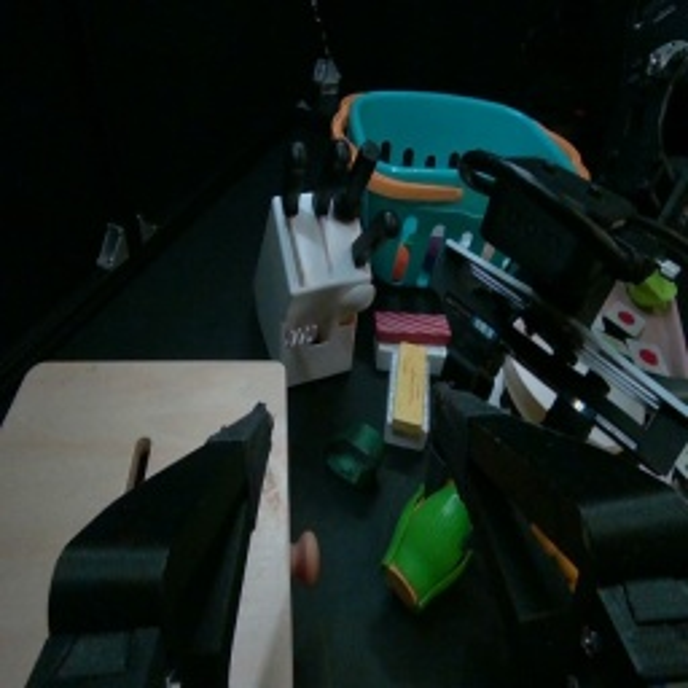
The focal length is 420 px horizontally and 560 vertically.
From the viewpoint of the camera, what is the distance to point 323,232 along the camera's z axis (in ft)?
1.180

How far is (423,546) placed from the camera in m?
0.276
